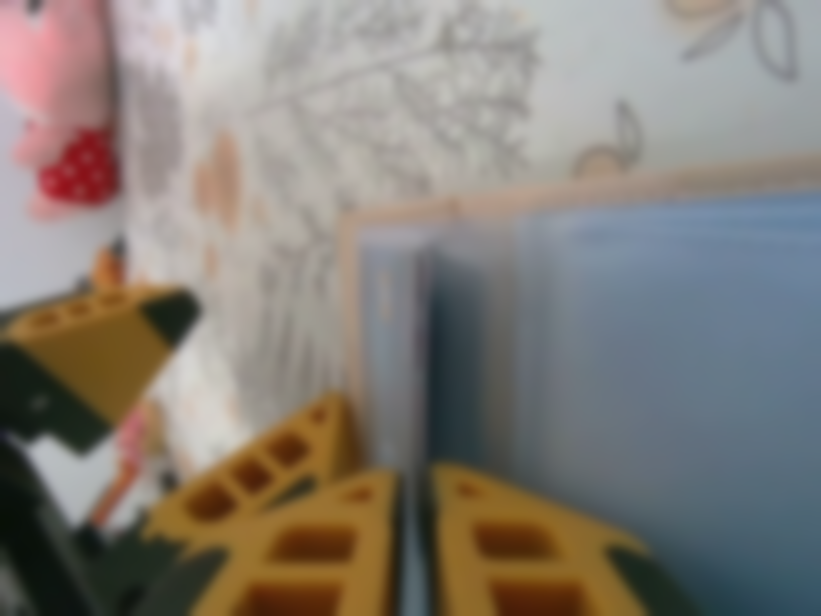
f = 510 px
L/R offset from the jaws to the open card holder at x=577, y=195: 2.8 centimeters to the right
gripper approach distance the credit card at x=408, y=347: 3.6 centimeters
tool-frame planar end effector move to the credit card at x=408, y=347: 0.1 centimeters to the left and 1.0 centimeters up
